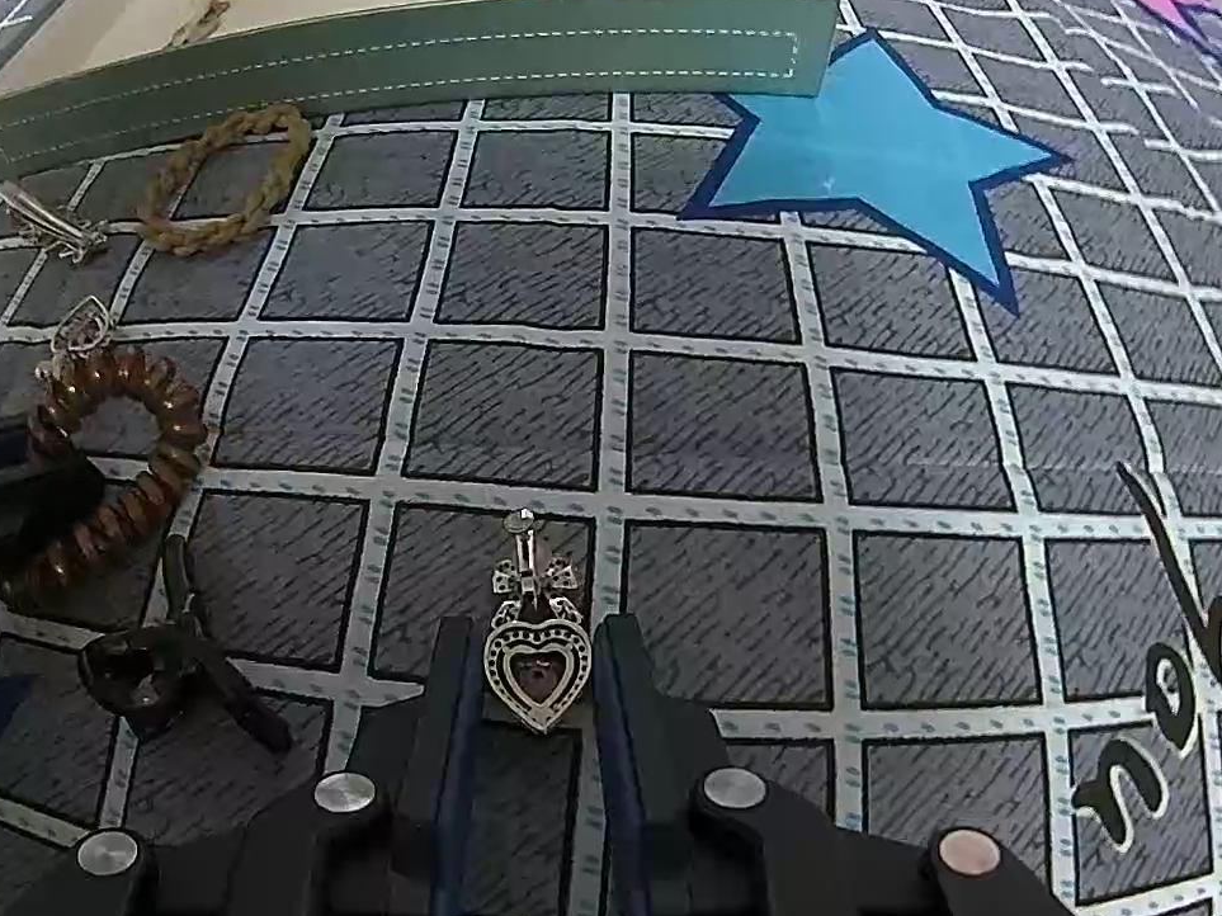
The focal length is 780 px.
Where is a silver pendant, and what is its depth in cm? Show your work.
Pixel: (534, 655)
Edge pixels: (491, 621), (583, 621)
Span in the image = 583 - 491 = 92 px
Real span ≈ 1.5 cm
Distance = focal length · real span / span in the image = 780 · 1.5 / 92 = 12.7 cm
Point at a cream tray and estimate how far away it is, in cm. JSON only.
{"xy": [731, 1], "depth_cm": 18.3}
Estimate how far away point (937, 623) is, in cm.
12.6
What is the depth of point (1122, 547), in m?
0.128
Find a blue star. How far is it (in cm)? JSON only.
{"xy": [872, 145], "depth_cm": 19.7}
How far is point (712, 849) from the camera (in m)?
0.072
